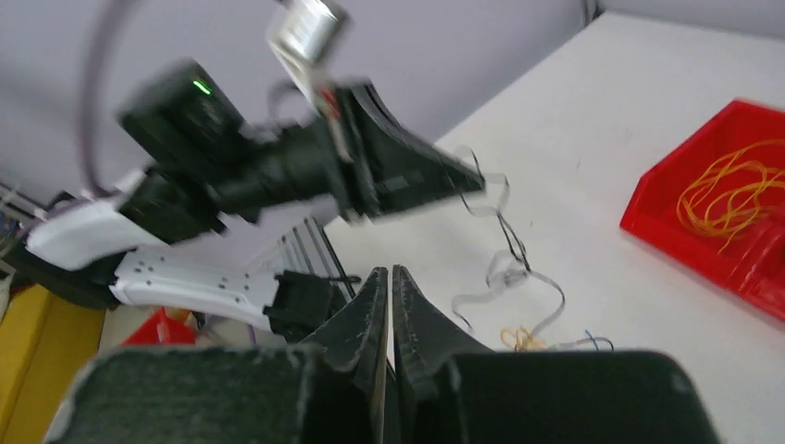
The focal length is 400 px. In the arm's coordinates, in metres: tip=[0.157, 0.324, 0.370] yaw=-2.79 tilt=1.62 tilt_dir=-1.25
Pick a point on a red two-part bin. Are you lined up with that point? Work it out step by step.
Red two-part bin: at (742, 265)
Spot straight below the gripper: below the image
Error right in the image ~ 0.206 m
Error up in the image ~ 0.131 m
Image right, in the arm's axes = (cos(yaw), sin(yaw)) = (cos(-2.79), sin(-2.79)) = (-0.939, -0.344)
Image up, in the arm's axes = (-sin(yaw), cos(yaw)) = (0.344, -0.939)
Move = error right * image right + error up * image up = 0.206 * (-0.939, -0.344) + 0.131 * (0.344, -0.939) = (-0.148, -0.194) m
Goal = tip + move = (0.157, 0.324) + (-0.148, -0.194) = (0.009, 0.130) m
Length of the move = sqrt((-0.148)**2 + (-0.194)**2) = 0.244 m
Lined up (within 0.02 m)? 0.244 >= 0.02, so no
